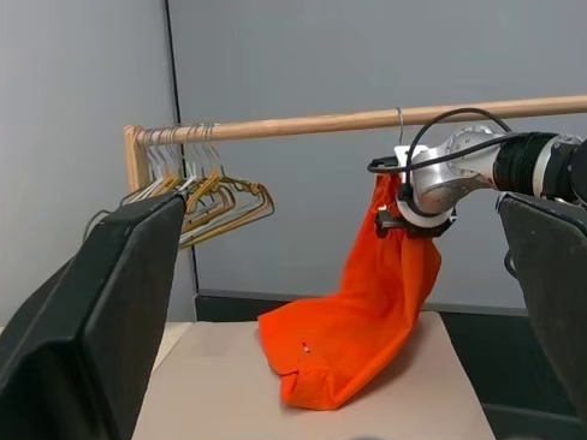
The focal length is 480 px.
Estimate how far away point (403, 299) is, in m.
0.581
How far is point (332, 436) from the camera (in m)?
0.452
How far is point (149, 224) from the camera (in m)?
0.083
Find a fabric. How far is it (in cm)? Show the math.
Location: (327, 344)
Opposite edges: (280, 391), (410, 238)
Span in pixels = √((410 - 280)² + (391 - 238)²) = 201 px
Actual span ≈ 23.3 cm
Depth = focal length · actual span / span in pixels = 480 · 23.3 / 201 = 55.6 cm
